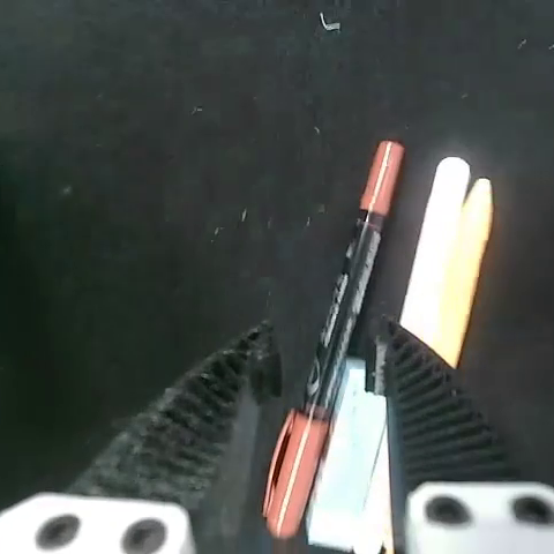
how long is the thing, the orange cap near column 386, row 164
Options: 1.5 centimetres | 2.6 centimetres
2.6 centimetres
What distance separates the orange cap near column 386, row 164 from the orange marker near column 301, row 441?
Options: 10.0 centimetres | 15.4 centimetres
10.0 centimetres
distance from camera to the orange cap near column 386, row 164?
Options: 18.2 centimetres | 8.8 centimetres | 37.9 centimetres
18.2 centimetres
